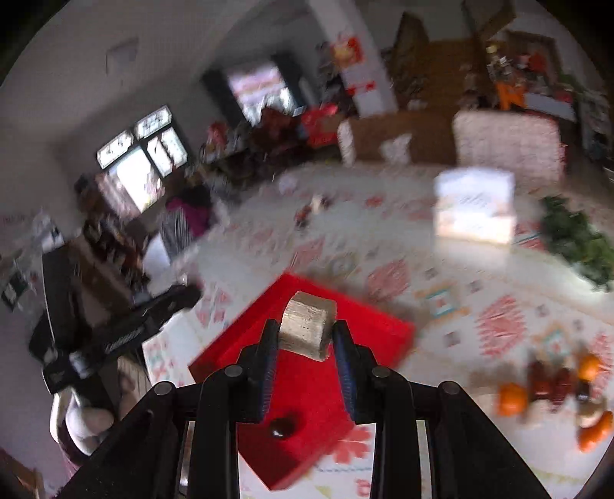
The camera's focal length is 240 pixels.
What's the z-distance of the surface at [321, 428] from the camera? 21.4 cm
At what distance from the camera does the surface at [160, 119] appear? 344.9 cm
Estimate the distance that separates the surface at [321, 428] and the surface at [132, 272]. 356.6 cm
